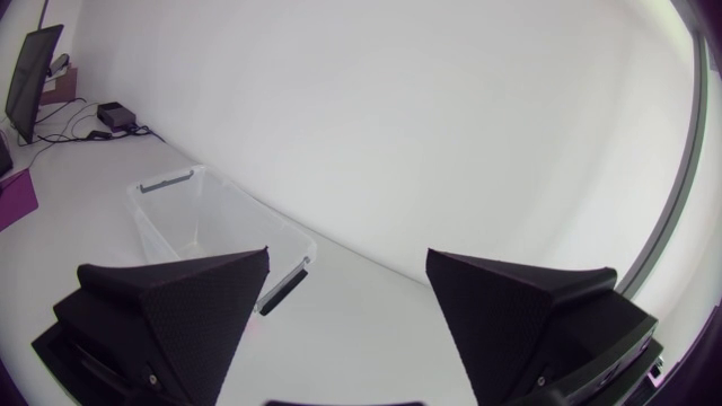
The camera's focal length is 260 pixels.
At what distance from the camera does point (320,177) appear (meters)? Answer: around 0.656 metres
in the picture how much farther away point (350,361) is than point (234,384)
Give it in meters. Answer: around 0.117 metres
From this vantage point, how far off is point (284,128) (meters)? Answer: around 0.636 metres
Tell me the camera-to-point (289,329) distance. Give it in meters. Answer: around 0.403 metres
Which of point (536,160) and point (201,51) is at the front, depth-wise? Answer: point (536,160)
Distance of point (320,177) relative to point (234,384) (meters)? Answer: around 0.510 metres
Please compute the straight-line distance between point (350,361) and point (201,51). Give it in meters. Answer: around 0.909 metres
